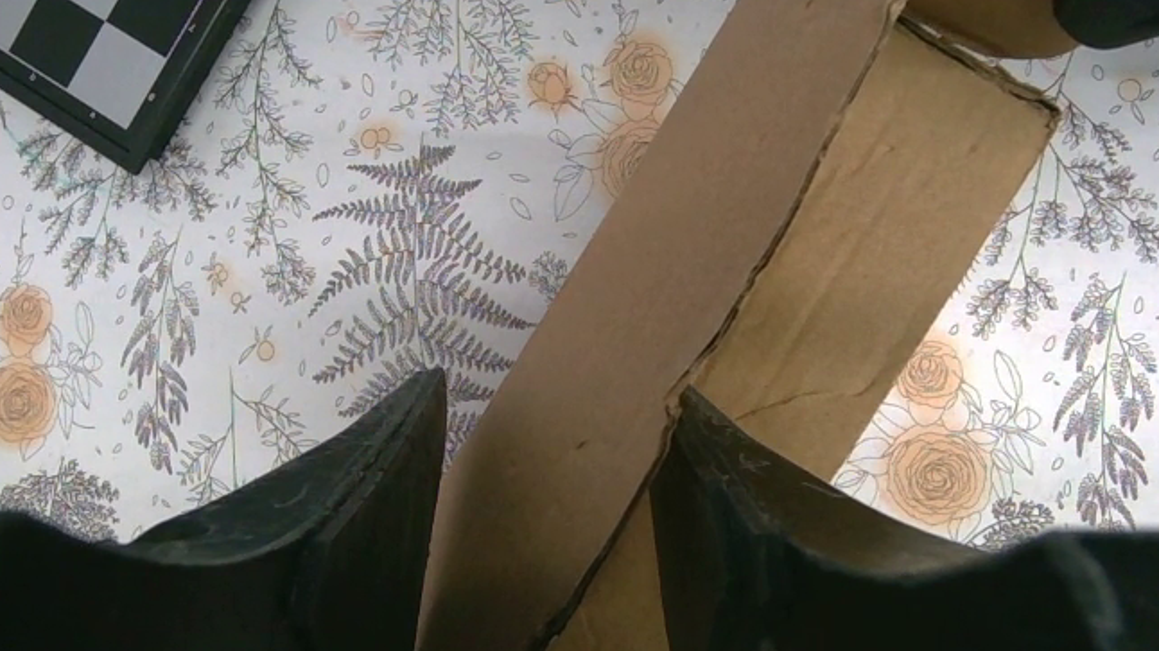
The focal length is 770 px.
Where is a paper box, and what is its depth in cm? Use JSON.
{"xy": [822, 266], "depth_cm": 13.7}
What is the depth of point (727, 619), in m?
0.086
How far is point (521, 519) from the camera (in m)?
0.118
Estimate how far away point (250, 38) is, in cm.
35.3
